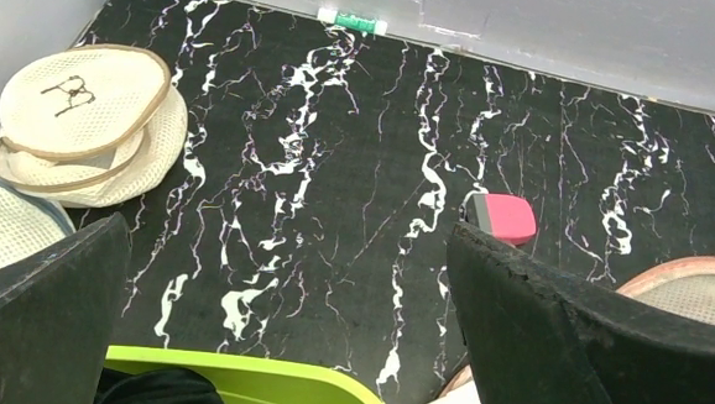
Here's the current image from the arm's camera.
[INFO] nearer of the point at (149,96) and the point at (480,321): The point at (480,321)
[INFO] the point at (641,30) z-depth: 57.1 cm
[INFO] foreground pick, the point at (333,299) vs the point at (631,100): The point at (333,299)
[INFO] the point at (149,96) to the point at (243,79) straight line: 11.6 cm
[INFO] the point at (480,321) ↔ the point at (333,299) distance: 31.2 cm
